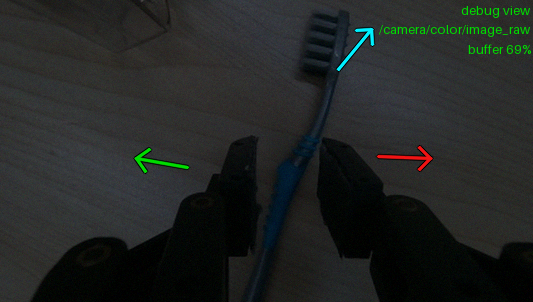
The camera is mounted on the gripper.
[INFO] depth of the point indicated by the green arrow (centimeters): 12.4
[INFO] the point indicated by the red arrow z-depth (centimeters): 12.8
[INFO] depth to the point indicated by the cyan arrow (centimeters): 12.6
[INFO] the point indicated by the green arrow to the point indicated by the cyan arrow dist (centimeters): 12.3
